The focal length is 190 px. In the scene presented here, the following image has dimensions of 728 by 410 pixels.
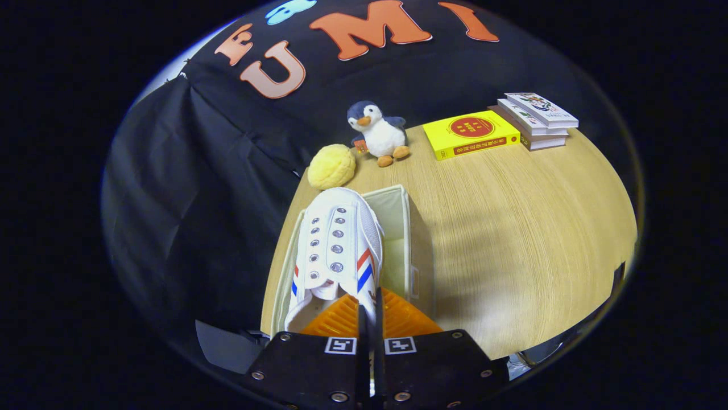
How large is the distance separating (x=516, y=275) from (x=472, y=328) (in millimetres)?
121

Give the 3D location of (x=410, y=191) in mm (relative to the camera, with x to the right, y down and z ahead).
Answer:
(96, -57, 439)

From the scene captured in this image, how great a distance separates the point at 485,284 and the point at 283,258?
53.4cm

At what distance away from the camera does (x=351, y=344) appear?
62mm

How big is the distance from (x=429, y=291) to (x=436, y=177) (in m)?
0.302

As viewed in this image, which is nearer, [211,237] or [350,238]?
[350,238]

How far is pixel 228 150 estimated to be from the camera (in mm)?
732

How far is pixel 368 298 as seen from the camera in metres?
0.117

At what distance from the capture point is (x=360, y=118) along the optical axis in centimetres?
44.2

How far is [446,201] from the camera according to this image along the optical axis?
37.6 centimetres

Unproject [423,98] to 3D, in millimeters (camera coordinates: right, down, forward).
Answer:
(203, -499, 571)

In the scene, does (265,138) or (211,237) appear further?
(265,138)

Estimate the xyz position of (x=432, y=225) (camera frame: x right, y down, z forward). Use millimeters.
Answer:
(124, 30, 359)

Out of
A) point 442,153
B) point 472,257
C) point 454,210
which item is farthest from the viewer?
point 442,153

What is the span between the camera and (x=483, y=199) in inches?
13.15

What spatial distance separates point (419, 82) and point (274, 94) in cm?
63.4

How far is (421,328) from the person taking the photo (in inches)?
3.19

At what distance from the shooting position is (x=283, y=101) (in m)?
0.649

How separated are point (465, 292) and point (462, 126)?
19.11 inches

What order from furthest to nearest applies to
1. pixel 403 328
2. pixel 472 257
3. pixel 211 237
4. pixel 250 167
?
pixel 250 167
pixel 211 237
pixel 472 257
pixel 403 328

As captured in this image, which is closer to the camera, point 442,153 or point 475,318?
point 475,318

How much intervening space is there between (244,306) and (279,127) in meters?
1.089

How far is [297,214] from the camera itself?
0.620 m
